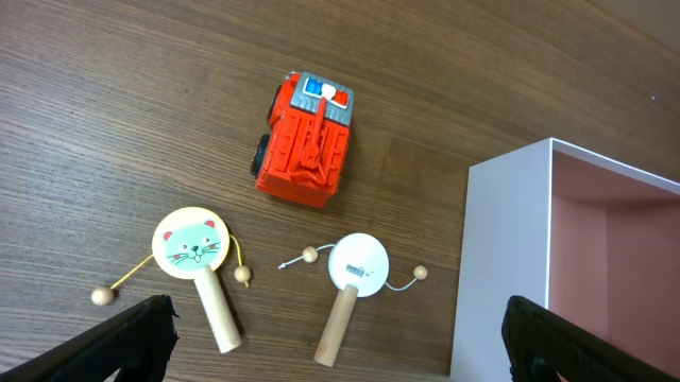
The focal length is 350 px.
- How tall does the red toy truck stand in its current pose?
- It's 7.4 centimeters tall.
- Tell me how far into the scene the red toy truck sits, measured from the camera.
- 20.8 centimeters from the camera.
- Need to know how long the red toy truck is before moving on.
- 8.5 centimeters, roughly.
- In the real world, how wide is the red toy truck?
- 4.8 centimeters
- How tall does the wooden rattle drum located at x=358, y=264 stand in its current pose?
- I'd say 1.6 centimeters.
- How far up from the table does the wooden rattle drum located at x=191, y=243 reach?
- It stands 1.8 centimeters high.
